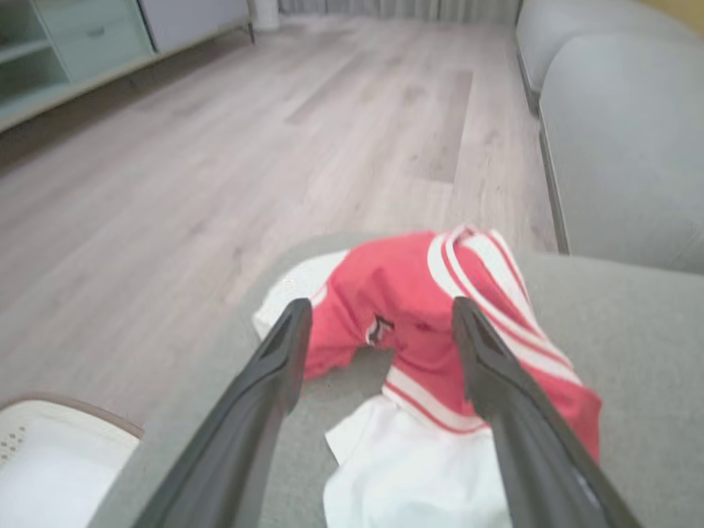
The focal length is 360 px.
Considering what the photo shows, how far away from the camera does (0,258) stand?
3.246ft

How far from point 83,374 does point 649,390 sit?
0.901m

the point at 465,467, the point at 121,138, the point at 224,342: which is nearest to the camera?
the point at 465,467

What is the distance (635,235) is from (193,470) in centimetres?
62.8

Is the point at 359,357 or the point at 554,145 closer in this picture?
the point at 359,357

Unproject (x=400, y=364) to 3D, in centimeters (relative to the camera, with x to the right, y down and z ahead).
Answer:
(3.4, 7.2, 25.1)

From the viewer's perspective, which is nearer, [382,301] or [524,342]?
[524,342]

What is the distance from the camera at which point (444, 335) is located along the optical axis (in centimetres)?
21.5

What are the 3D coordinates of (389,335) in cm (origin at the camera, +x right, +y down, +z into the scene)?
(2.5, 4.8, 23.9)

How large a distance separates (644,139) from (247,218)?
94.0cm

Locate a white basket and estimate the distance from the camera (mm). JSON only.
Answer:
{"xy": [5, 455], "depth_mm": 494}

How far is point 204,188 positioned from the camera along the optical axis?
3.903 ft

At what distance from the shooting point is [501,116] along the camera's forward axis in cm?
148.9

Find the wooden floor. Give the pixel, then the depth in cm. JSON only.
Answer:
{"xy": [204, 147], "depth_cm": 139.7}

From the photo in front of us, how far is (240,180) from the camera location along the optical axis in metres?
1.207

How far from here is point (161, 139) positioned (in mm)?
1469

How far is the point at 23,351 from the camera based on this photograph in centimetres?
76.5

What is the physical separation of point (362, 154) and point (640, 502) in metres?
1.239

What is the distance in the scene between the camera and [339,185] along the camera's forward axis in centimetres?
115.8
